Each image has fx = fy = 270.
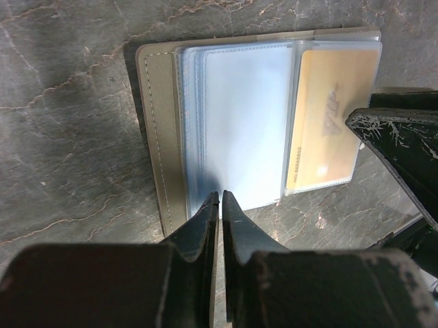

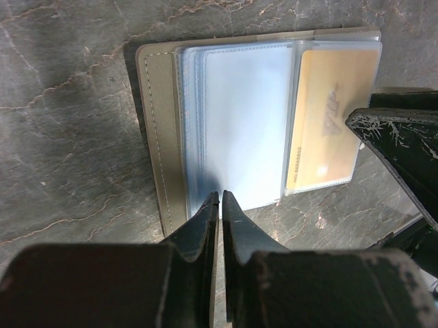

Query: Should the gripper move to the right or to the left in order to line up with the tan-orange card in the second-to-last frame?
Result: right
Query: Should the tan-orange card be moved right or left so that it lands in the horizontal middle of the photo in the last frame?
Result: left
